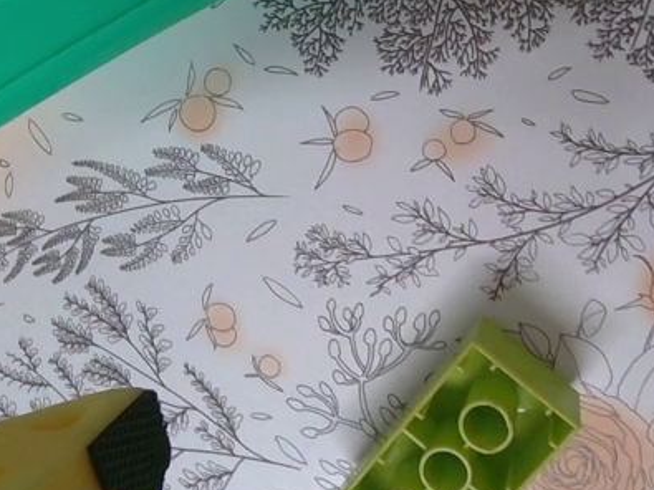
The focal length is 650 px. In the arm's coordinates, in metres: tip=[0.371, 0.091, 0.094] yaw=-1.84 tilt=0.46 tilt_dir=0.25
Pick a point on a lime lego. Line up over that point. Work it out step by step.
Lime lego: at (449, 469)
Where the gripper would land: (497, 287)
Offset right in the picture ~ -0.010 m
Offset up in the picture ~ -0.042 m
Picture right, in the arm's axes = (cos(yaw), sin(yaw)) = (cos(-1.84), sin(-1.84)) = (-0.266, -0.964)
Picture up, in the arm's axes = (-sin(yaw), cos(yaw)) = (0.964, -0.266)
Move = offset right * picture right + offset up * picture up = -0.010 * (-0.266, -0.964) + (-0.042) * (0.964, -0.266) = (-0.038, 0.021) m
Target = tip + move = (0.371, 0.091) + (-0.038, 0.021) = (0.333, 0.112) m
Length of the move = sqrt((-0.038)**2 + 0.021**2) = 0.043 m
Lined up to begin with (within 0.02 m)? 0.043 >= 0.02, so no
